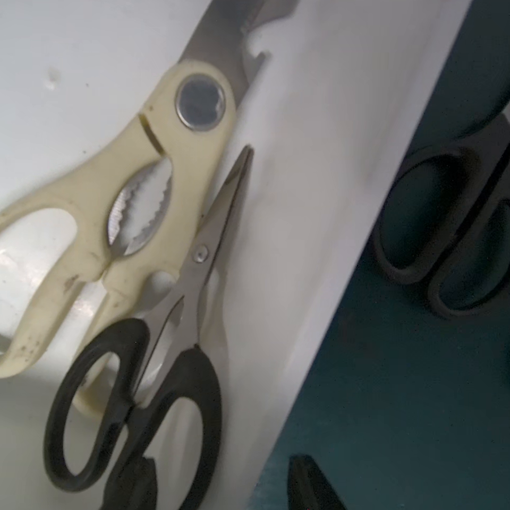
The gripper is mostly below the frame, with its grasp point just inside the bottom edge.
Tool tip up/down in camera frame to the cream shears at (x=167, y=127): up
end effector to the cream shears at (x=167, y=127) axial (cm): 6.0
the cream shears at (x=167, y=127) lateral side vs the fingertips: left
